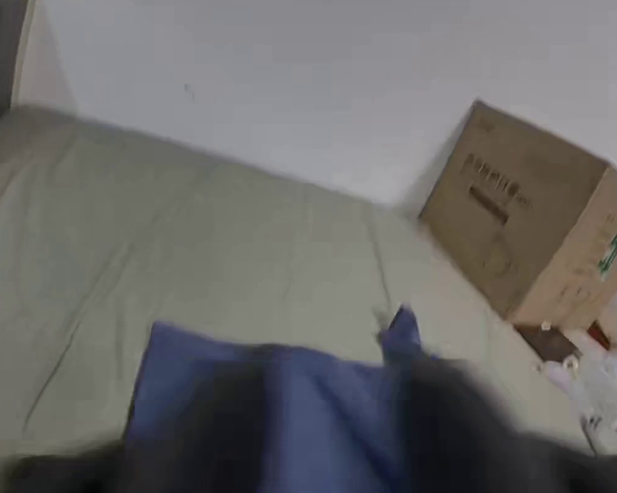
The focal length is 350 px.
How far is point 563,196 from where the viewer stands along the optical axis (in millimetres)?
732

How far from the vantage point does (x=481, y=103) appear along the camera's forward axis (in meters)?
1.09

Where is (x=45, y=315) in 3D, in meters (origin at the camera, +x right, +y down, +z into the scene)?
(-0.349, 0.102, 0.381)

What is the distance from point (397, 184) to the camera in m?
1.24

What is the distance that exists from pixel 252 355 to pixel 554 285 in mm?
812

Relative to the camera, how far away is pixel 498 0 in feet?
2.89

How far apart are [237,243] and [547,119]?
4.315ft

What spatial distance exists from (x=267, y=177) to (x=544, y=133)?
857 mm

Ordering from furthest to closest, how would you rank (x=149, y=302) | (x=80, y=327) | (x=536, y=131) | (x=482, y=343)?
(x=536, y=131) → (x=482, y=343) → (x=149, y=302) → (x=80, y=327)

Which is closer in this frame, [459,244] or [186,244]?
[186,244]

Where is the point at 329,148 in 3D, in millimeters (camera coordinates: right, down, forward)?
(69, -323, 1119)

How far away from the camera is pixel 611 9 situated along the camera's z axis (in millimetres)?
869

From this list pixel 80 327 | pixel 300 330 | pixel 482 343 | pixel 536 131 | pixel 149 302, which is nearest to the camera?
pixel 80 327

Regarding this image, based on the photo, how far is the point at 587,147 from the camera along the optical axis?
1228 mm

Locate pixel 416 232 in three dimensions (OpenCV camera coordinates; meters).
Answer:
(0.372, -0.044, 1.177)

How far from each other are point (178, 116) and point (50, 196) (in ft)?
1.69

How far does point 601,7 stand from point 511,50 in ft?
1.89

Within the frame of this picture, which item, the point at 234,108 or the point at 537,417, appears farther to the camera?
the point at 234,108

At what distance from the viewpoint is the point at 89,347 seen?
1.249ft

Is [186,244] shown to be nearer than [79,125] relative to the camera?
Yes

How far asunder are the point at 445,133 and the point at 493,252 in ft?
1.58

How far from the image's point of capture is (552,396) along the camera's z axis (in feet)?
2.02

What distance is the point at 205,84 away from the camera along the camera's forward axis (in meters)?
0.94
